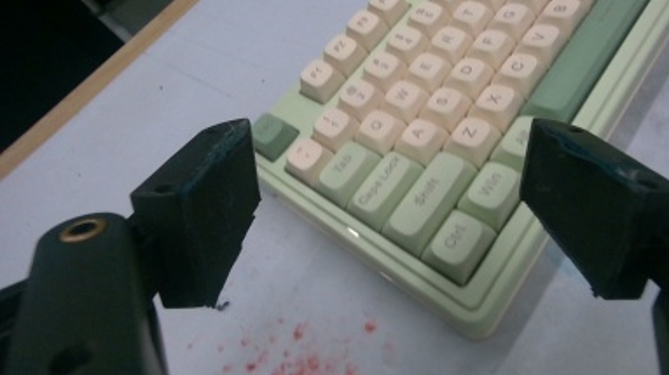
(1) Using the keyboard @ (491, 42) as the origin, is the Ctrl key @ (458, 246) up or down along the image's vertical axis?
A: down
B: up
Solution: A
(2) Considering only width, is the Ctrl key narrow enough to pass between fingers opened to 40 mm?
A: Yes
B: No
Solution: A
(3) which way must the Ctrl key travel sideways to end up centred in the photo?
A: left
B: right
Solution: A
